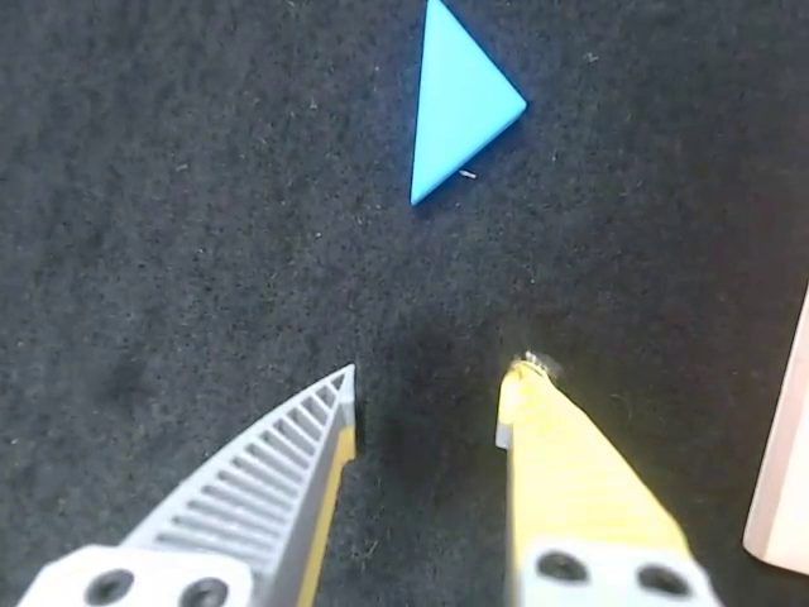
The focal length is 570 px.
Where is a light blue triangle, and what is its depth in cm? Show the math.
Location: (458, 101)
Edges: (417, 102), (524, 111)
Size in pixels = sqrt((524 - 417)^2 + (111 - 102)^2) = 107 px
Real size: about 2.5 cm
Depth = focal length * real size / size in pixels = 570 * 2.5 / 107 = 13.3 cm
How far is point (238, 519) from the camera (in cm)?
8.7
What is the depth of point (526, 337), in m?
0.14
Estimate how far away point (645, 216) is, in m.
0.14
